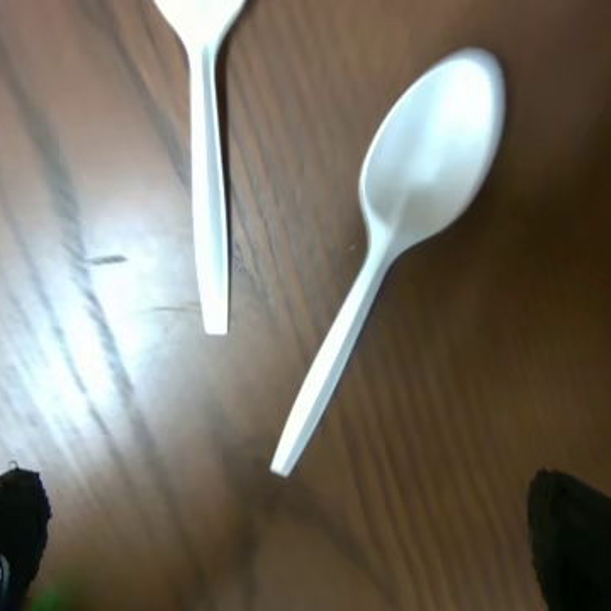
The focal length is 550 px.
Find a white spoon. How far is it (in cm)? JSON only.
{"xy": [437, 138], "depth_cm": 18.0}
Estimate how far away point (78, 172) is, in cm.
20.3
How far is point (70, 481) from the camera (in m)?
0.240
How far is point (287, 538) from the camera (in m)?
0.236
